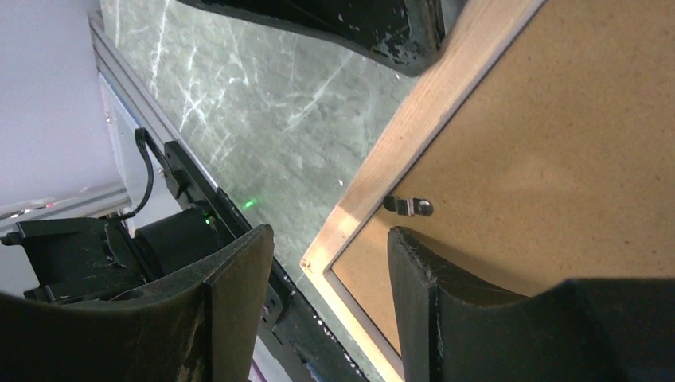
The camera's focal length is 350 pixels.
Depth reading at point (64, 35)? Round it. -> 15 in.
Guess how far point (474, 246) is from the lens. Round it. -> 5 in.
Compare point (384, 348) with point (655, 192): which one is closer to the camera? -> Point (655, 192).
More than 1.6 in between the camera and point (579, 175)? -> Yes.
